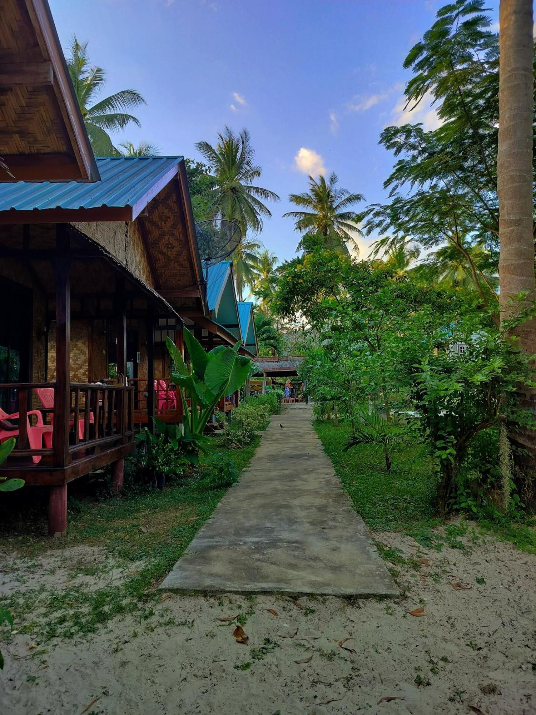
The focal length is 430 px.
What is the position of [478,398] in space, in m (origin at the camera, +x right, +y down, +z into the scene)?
(2.25, 0.44, 4.59)

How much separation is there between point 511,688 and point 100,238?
7.04 meters

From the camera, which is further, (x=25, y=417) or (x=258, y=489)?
(x=258, y=489)

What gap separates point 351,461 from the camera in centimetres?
885

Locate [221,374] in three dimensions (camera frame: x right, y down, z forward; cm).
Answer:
(-73, 26, 673)

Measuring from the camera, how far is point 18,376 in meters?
7.53

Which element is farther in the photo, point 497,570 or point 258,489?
point 258,489

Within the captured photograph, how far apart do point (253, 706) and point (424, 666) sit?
3.22 feet

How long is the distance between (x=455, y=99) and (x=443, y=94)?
273 mm

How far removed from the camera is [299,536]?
4.38 metres

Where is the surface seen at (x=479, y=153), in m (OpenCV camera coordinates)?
(4.30, -4.15, 8.72)

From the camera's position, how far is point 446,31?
7484 millimetres

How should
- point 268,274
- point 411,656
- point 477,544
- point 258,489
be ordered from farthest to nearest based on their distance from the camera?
1. point 268,274
2. point 258,489
3. point 477,544
4. point 411,656

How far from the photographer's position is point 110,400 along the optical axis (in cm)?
648

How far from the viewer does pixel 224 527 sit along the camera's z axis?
15.6 feet

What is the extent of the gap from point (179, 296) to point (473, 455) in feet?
23.8

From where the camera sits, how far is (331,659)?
2.45 meters

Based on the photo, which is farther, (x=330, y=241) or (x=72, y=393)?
(x=330, y=241)

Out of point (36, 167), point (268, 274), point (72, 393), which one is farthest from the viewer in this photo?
point (268, 274)

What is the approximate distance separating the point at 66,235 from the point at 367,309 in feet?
16.7

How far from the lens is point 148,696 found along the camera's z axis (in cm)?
218

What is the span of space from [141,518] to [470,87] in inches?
365

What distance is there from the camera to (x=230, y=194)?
3275 cm
